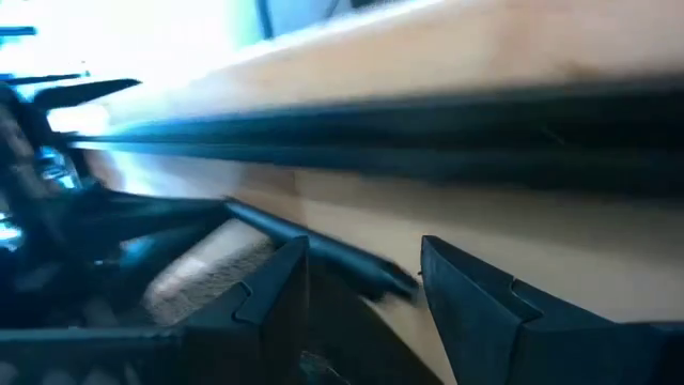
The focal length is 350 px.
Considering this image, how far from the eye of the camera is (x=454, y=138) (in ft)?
0.26

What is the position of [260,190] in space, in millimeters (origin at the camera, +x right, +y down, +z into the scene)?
(-42, 0, 181)

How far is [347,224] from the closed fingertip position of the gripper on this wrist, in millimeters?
35

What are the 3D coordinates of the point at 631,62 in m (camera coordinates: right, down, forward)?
(0.049, -0.022, 0.058)

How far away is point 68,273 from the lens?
0.546ft

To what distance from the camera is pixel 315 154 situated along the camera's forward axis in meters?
0.11

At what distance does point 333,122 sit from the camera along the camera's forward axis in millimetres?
101

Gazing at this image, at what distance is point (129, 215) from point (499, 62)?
7.08 inches

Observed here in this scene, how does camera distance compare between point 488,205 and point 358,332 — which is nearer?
point 488,205

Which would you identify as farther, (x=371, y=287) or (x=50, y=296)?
(x=50, y=296)

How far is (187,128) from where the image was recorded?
6.41 inches

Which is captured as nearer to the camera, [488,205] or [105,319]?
[488,205]

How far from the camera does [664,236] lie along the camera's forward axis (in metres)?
0.07

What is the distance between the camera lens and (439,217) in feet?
0.36

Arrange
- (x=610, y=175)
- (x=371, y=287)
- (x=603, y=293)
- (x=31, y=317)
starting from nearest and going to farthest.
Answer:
1. (x=610, y=175)
2. (x=603, y=293)
3. (x=371, y=287)
4. (x=31, y=317)

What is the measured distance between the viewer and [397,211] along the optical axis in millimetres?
121

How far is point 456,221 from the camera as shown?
106 millimetres

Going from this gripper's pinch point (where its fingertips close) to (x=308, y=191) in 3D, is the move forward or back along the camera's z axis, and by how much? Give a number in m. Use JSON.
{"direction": "forward", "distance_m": 0.044}

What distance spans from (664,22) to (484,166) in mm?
36

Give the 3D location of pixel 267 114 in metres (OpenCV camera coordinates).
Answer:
(-0.025, -0.026, 0.119)

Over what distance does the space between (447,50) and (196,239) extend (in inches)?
6.76

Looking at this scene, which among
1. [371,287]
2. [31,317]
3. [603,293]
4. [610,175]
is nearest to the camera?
[610,175]

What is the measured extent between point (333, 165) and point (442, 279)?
0.149ft

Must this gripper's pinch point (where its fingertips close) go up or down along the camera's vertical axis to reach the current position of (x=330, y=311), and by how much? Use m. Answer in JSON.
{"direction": "down", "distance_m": 0.034}

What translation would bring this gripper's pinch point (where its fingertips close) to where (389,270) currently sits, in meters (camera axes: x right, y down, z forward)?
(0.008, 0.011, 0.022)

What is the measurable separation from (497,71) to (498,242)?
0.160 ft

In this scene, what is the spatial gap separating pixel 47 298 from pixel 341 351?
140mm
